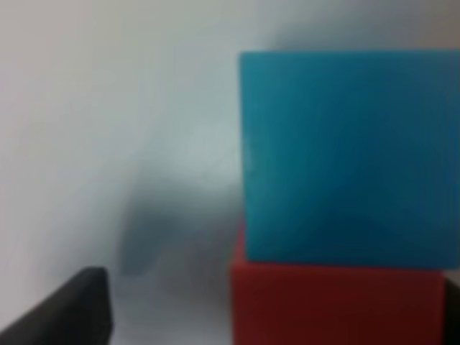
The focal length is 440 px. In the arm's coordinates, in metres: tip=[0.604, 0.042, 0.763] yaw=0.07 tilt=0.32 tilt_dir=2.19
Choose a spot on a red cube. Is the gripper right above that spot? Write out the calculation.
Red cube: pixel (338, 305)
Where the gripper would land: (241, 278)
Error right in the image ≈ 0.022 m
Error up in the image ≈ 0.011 m (measured parallel to the ground, though from here the point appears below the landing spot)
Image right, in the arm's axes = (cos(yaw), sin(yaw)) = (cos(0.07), sin(0.07)) = (0.998, 0.070)
Image up, in the arm's axes = (-sin(yaw), cos(yaw)) = (-0.070, 0.998)
Move = error right · image right + error up · image up = 0.022 · (0.998, 0.070) + 0.011 · (-0.070, 0.998) = (0.021, 0.013) m
New position = tip + move = (0.604, 0.042) + (0.021, 0.013) = (0.625, 0.055) m
Distance to move = √(0.021² + 0.013²) = 0.025 m
Lined up (within 0.02 m)? 0.025 ≥ 0.02, so no
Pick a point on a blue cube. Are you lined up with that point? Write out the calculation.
Blue cube: pixel (348, 159)
Where the gripper would land: (241, 278)
Error right in the image ≈ 0.023 m
Error up in the image ≈ 0.038 m
Image right, in the arm's axes = (cos(yaw), sin(yaw)) = (cos(0.07), sin(0.07)) = (0.998, 0.070)
Image up, in the arm's axes = (-sin(yaw), cos(yaw)) = (-0.070, 0.998)
Move = error right · image right + error up · image up = 0.023 · (0.998, 0.070) + 0.038 · (-0.070, 0.998) = (0.020, 0.040) m
New position = tip + move = (0.604, 0.042) + (0.020, 0.040) = (0.624, 0.082) m
Distance to move = √(0.020² + 0.040²) = 0.045 m
Lined up (within 0.02 m)? 0.045 ≥ 0.02, so no
